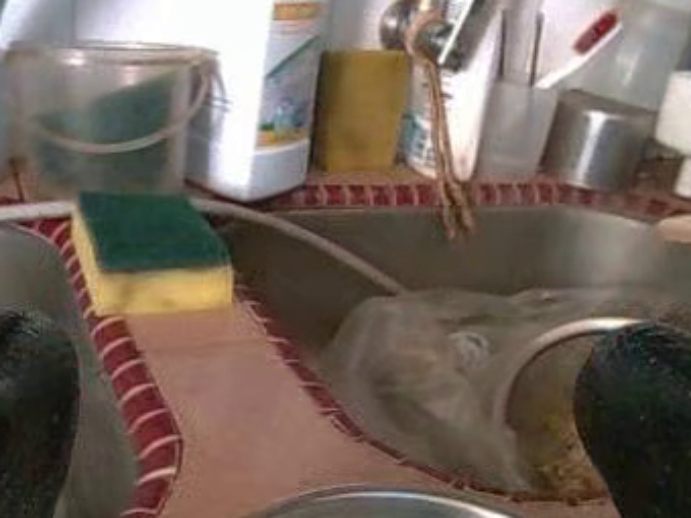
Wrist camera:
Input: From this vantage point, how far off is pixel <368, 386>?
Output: 535 millimeters
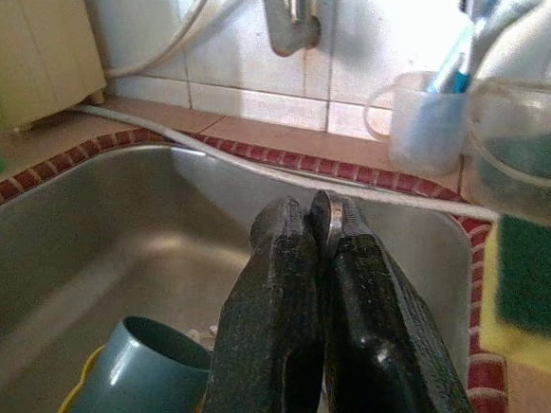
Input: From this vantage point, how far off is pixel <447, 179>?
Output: 336 millimeters
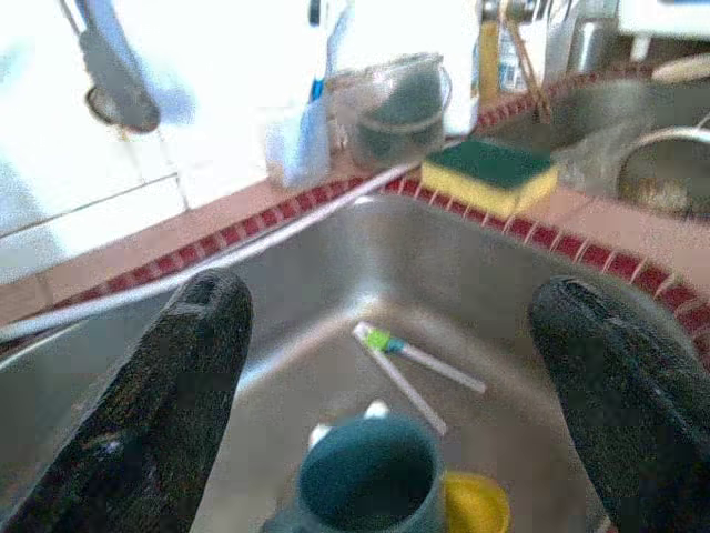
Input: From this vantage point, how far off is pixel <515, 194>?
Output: 342 millimeters
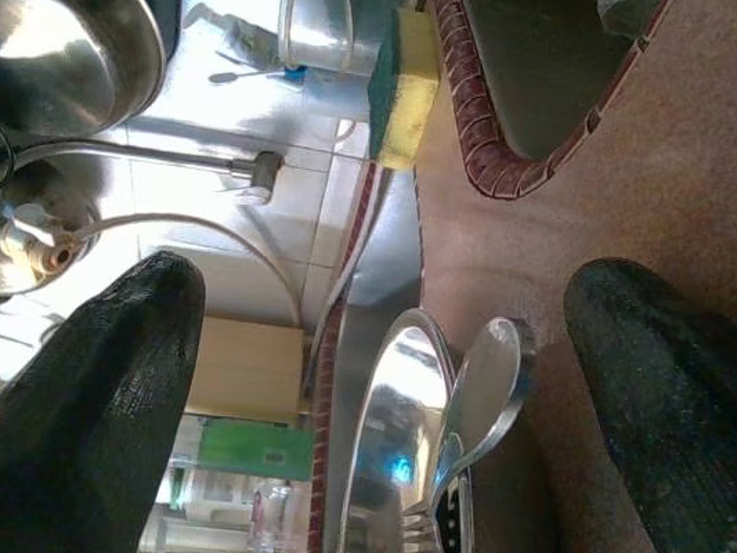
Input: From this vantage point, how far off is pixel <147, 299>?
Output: 77 millimeters
